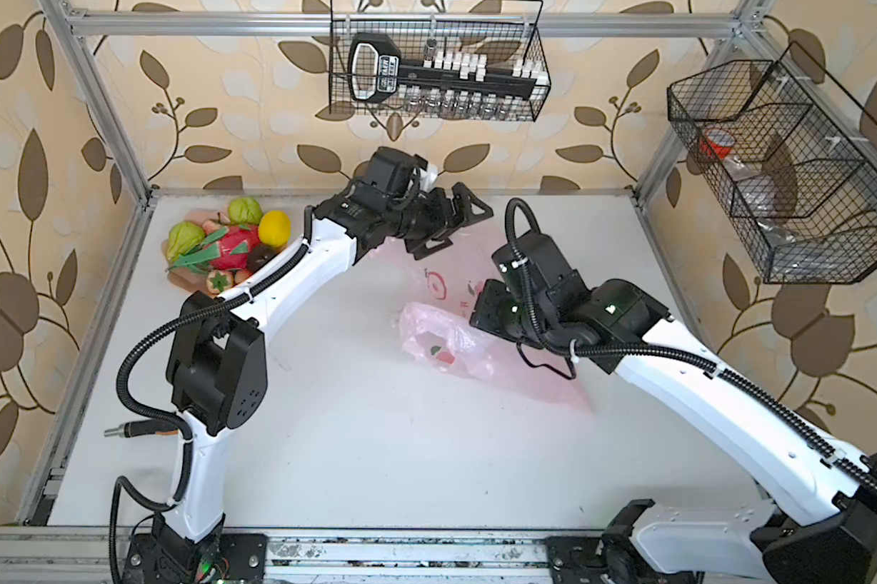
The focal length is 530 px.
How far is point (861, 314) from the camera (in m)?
0.729
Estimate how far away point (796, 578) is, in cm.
43.8
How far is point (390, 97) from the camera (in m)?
0.899
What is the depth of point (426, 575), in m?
0.747
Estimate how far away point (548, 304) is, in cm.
54.6
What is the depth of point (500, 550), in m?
0.770
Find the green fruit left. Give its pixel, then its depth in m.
(183, 235), 1.039 m
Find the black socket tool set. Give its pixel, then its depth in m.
(450, 80), 0.845 m
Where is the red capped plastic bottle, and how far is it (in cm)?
(720, 146), 82.0 cm
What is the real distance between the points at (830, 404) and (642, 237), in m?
0.463
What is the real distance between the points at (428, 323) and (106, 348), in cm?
65.0
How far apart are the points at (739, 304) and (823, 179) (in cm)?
30.7
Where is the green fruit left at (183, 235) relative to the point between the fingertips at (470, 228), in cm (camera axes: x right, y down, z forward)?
-52.4, 0.6, 20.3
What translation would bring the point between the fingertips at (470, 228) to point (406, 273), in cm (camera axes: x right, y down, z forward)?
-9.0, 8.0, 15.7
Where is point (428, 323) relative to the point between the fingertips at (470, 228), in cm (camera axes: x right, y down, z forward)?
-8.6, 13.0, -13.7
